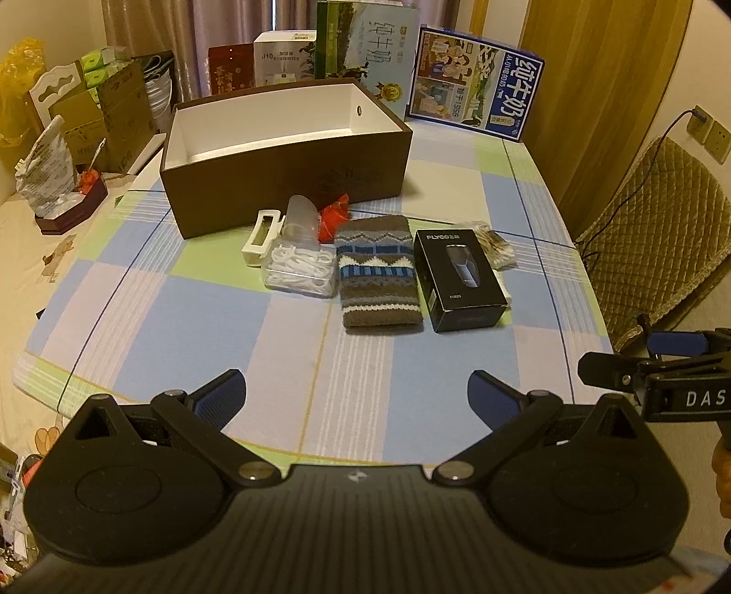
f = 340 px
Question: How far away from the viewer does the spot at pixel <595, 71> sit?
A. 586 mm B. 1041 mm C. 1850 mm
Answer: A

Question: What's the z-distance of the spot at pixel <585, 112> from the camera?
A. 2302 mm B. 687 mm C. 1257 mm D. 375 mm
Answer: B

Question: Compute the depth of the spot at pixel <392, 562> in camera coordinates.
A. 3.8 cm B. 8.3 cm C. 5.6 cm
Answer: A

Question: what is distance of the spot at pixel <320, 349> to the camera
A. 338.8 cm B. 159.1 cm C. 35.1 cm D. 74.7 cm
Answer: C

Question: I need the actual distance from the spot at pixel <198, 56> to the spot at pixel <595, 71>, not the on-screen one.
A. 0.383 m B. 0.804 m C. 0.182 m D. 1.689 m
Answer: D

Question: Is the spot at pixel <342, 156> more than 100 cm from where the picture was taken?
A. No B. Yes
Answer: A

